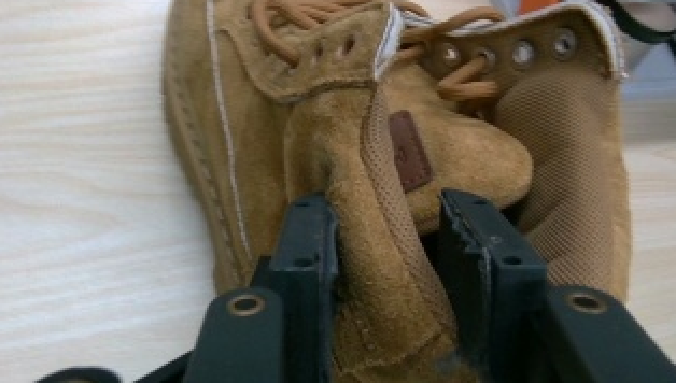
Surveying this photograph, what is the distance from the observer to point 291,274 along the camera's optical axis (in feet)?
0.246

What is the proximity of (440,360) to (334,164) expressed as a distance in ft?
0.160

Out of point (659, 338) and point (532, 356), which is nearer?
point (532, 356)

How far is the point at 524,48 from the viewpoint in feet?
0.499

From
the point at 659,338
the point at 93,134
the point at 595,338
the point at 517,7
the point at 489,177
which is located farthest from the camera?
the point at 517,7

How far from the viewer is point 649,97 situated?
14.07 inches

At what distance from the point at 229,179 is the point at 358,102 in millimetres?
74

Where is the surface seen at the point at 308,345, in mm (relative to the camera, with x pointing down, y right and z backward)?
(25, -5, -77)

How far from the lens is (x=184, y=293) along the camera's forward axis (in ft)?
0.698

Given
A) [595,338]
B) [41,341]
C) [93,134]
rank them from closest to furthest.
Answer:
[595,338]
[41,341]
[93,134]

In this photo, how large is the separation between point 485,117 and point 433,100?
0.020 metres

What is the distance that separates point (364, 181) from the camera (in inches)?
4.09

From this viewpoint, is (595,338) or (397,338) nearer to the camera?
(595,338)

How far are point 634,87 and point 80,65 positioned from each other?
37.4 centimetres

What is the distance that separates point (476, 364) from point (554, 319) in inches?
0.83

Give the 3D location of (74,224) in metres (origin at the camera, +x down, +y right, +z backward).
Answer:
(0.015, -0.120, -0.214)

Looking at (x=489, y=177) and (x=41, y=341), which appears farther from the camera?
(x=41, y=341)

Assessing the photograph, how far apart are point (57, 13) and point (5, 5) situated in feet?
0.081

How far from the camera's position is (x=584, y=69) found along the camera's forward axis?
13.2cm

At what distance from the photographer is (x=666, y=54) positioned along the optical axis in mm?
378

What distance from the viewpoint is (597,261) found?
0.104 m

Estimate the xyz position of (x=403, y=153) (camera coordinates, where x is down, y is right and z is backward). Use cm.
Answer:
(-1.1, 2.0, -14.1)

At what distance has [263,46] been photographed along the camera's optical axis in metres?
0.169
